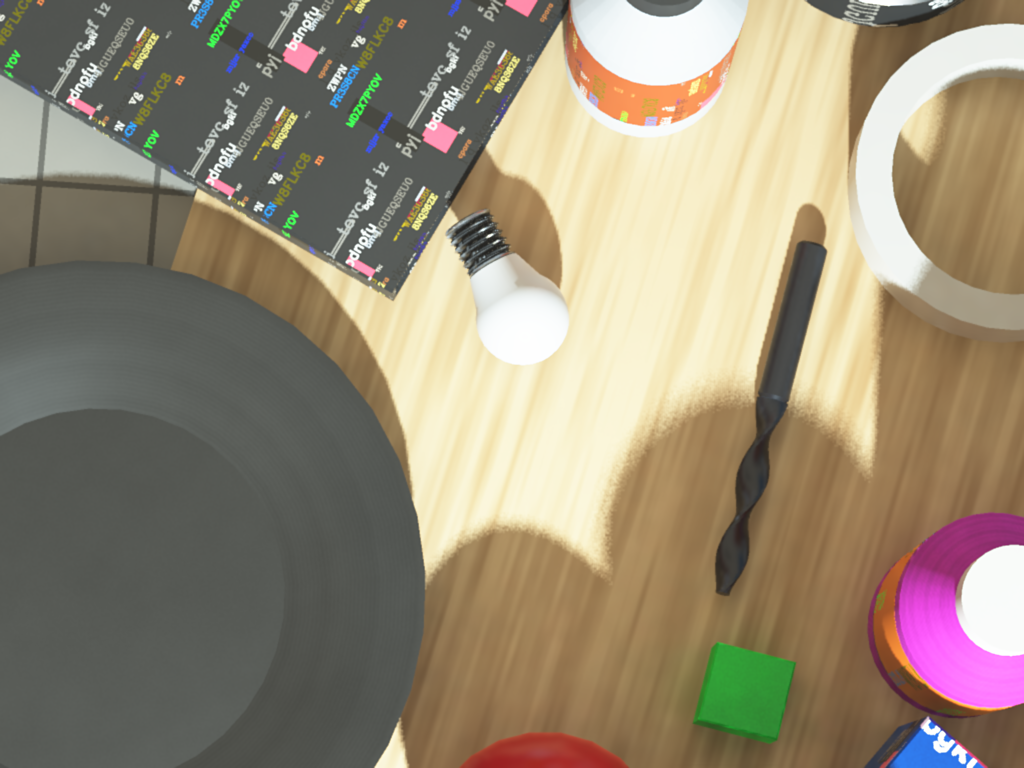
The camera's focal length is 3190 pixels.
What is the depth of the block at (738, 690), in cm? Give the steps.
Physical size ≈ 2.6 cm
Endpoints: (703, 682), (785, 703)
Apparent size = √((785 − 703)² + (703 − 682)²) = 85 px
Depth = focal length × physical size / apparent size = 3190 × 2.6 / 85 = 97.6 cm
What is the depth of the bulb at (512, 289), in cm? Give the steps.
Physical size ≈ 5.2 cm
Endpoints: (485, 209), (537, 361)
Apparent size = √((537 − 485)² + (361 − 209)²) = 161 px
Depth = focal length × physical size / apparent size = 3190 × 5.2 / 161 = 103.0 cm
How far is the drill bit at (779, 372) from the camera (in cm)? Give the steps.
Physical size ≈ 11.6 cm
Endpoints: (722, 594), (813, 242)
Apparent size = √((813 − 722)² + (594 − 242)²) = 364 px
Depth = focal length × physical size / apparent size = 3190 × 11.6 / 364 = 101.7 cm
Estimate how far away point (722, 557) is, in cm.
100.4
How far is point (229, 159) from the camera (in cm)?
101.3
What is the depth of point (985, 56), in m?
1.011
